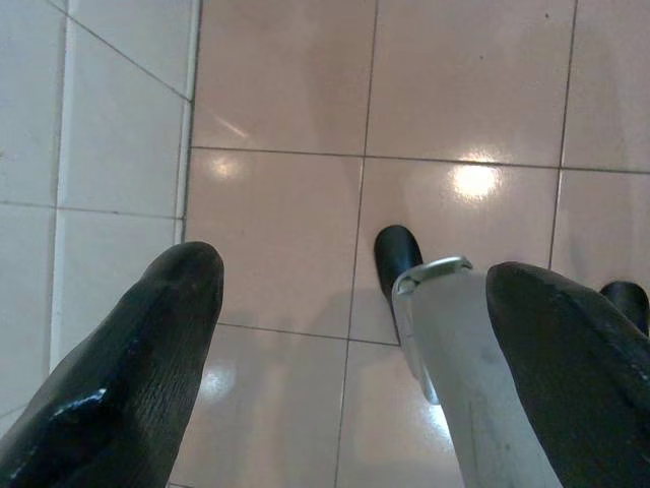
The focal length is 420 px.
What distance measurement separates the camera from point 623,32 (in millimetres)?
581

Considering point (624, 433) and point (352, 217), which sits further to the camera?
point (352, 217)

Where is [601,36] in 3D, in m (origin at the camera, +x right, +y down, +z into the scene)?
(0.390, -0.295, 0.585)

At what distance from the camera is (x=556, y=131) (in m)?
0.595

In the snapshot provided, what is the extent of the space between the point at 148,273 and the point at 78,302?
0.473m

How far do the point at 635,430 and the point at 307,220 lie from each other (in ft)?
1.999

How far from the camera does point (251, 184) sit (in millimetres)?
671

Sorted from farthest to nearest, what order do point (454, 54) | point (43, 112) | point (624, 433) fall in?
point (454, 54), point (43, 112), point (624, 433)

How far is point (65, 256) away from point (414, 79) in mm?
520

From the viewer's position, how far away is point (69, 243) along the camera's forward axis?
45.3cm

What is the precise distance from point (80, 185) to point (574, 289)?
498 millimetres

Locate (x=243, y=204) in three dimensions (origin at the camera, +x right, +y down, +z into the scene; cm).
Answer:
(-13.7, -6.3, 67.5)

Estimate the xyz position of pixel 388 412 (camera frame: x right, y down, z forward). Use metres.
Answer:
(0.096, 0.265, 0.651)

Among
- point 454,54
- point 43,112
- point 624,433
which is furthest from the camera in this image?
point 454,54

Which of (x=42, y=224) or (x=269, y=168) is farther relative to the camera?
(x=269, y=168)

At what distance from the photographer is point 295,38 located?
0.641 m

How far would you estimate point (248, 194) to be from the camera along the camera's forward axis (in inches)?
26.48

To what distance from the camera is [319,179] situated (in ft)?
2.137

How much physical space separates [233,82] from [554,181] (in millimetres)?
512

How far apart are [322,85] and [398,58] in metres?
0.122

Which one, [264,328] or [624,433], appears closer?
[624,433]

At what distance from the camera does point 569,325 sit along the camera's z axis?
7.1 centimetres

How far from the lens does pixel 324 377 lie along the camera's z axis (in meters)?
0.664
